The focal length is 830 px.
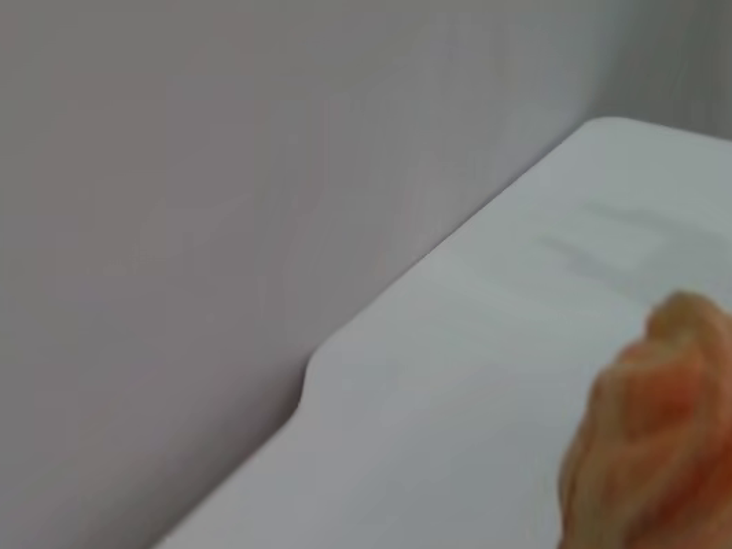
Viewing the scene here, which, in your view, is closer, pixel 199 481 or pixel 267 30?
pixel 267 30

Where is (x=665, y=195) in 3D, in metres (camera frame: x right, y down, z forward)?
(0.206, -0.055, 0.590)

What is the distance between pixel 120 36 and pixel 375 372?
22.7 centimetres

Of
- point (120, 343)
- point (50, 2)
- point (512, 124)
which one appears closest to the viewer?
point (50, 2)

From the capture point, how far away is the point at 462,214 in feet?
1.871

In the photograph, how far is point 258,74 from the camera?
36.8cm

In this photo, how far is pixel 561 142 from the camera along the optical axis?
2.207ft

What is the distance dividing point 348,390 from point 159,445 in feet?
0.338

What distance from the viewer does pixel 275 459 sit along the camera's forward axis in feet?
1.332

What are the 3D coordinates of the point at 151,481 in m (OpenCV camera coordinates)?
(-0.100, 0.097, 0.391)

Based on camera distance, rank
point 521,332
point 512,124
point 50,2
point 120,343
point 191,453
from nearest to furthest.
point 50,2, point 120,343, point 191,453, point 521,332, point 512,124

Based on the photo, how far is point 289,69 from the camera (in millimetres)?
383

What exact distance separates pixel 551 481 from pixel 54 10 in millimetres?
283

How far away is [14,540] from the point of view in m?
0.334

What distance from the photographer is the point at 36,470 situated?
1.094 ft

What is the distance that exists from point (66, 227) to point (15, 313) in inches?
1.43

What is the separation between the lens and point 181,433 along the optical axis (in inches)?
15.72

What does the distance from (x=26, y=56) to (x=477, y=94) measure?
322 mm

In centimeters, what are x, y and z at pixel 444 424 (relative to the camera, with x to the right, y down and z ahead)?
(3.9, 7.4, 41.8)

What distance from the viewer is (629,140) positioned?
663 mm

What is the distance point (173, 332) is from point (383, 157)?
16.5cm

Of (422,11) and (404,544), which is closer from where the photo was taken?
(404,544)
